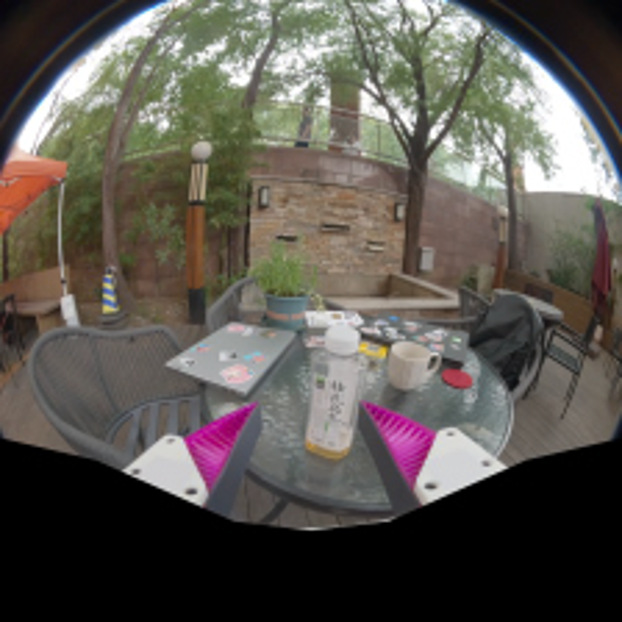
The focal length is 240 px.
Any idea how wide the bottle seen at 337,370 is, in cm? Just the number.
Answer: 6.0
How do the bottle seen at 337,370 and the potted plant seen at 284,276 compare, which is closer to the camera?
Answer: bottle
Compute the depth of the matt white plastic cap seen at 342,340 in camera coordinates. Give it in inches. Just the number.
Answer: 10.4
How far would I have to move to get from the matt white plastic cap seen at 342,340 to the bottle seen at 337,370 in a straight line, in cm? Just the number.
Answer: 4.0
